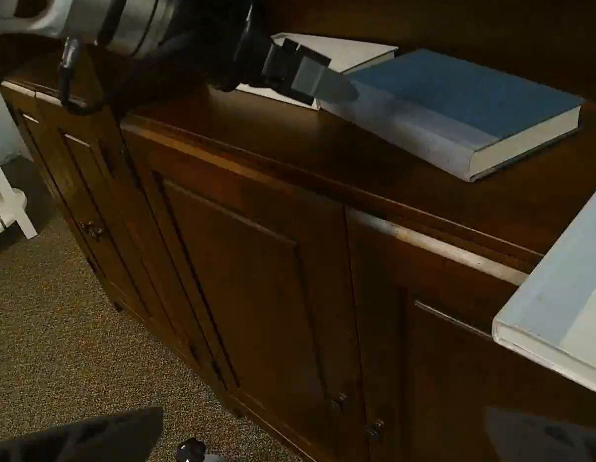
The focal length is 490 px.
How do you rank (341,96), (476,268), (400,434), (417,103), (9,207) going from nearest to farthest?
(476,268), (341,96), (417,103), (400,434), (9,207)

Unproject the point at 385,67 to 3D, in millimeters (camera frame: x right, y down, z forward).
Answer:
(103, -197, 580)

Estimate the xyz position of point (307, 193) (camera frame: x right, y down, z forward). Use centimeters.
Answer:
(0.8, -3.7, 46.0)

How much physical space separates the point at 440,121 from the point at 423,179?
60 mm

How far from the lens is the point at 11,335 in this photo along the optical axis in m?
1.525

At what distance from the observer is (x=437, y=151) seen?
430 millimetres

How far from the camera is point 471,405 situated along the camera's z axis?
1.436 feet

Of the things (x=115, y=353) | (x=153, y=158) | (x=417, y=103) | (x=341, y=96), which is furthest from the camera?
(x=115, y=353)

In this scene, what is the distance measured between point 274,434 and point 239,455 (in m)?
0.134

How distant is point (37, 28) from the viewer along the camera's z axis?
1.022ft

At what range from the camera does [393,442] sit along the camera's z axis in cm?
59.6

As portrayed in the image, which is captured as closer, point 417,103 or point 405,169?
point 405,169

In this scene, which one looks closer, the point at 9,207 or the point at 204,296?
the point at 204,296

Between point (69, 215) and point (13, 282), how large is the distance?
2.514ft

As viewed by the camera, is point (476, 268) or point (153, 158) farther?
point (153, 158)

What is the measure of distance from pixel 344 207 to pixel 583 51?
31.9 cm

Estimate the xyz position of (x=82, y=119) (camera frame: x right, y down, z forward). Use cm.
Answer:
(-34.7, -18.2, 77.7)

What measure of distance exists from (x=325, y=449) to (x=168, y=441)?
498 millimetres

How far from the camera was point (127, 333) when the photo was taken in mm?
1446

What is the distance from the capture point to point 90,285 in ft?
5.491

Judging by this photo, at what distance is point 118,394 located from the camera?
125.8 centimetres

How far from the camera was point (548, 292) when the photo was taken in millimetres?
269

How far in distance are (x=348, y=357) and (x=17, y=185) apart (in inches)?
96.73
